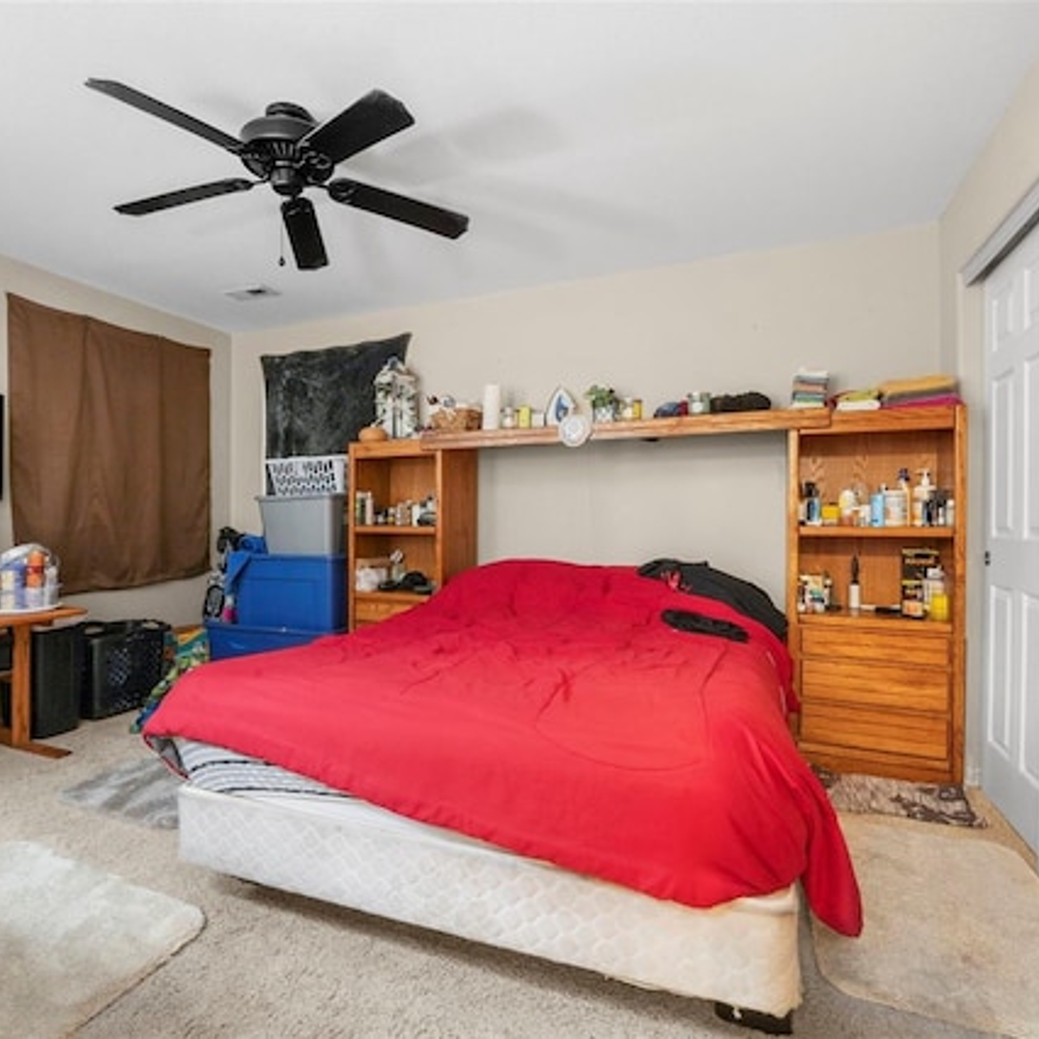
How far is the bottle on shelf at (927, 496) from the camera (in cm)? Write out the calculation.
Edge pixels: (925, 467), (925, 526)
Physical span: about 26.6 cm
Apparent span = 526 - 467 = 59 px
Focal length: about 640 px
Depth = focal length * physical span / apparent span = 640 * 26.6 / 59 = 288.5 cm
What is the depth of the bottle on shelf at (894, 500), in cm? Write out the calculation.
Edge pixels: (899, 468), (899, 526)
Physical span: about 26.5 cm
Apparent span = 526 - 468 = 58 px
Depth = focal length * physical span / apparent span = 640 * 26.5 / 58 = 292.4 cm
